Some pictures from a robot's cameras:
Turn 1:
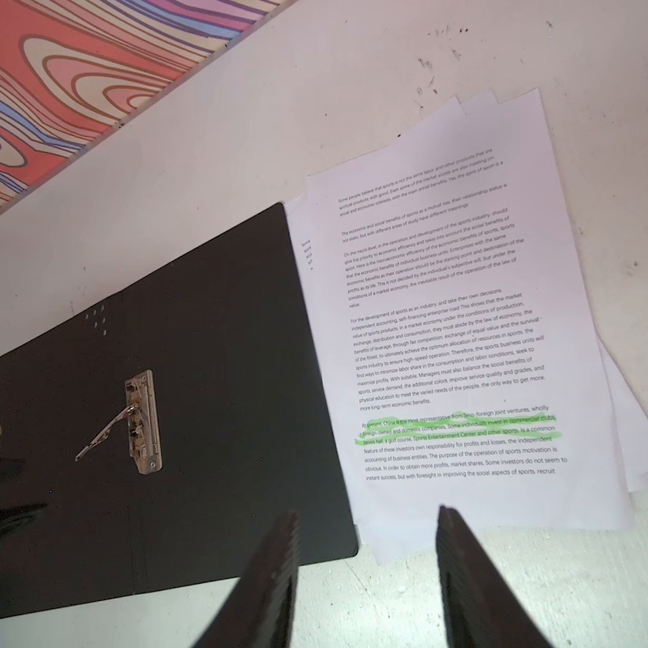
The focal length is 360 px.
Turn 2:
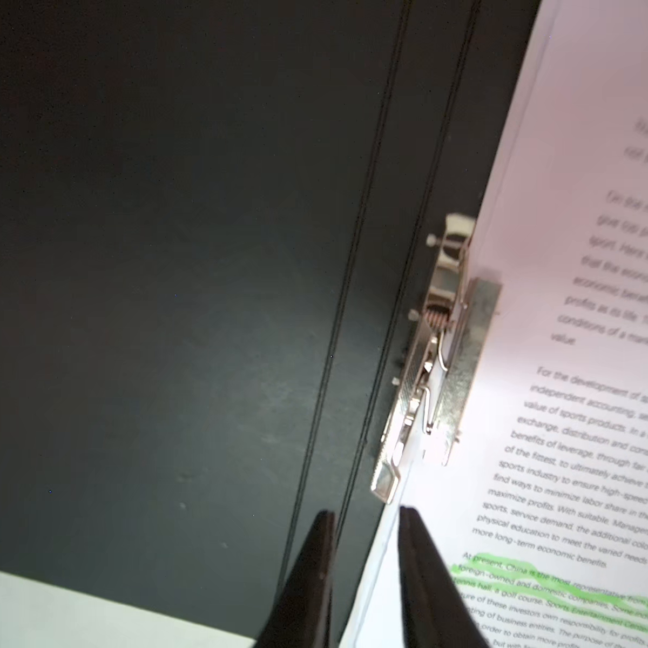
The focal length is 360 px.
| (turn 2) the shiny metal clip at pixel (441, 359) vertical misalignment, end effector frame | 15 mm up |
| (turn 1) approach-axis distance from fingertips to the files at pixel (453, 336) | 189 mm |
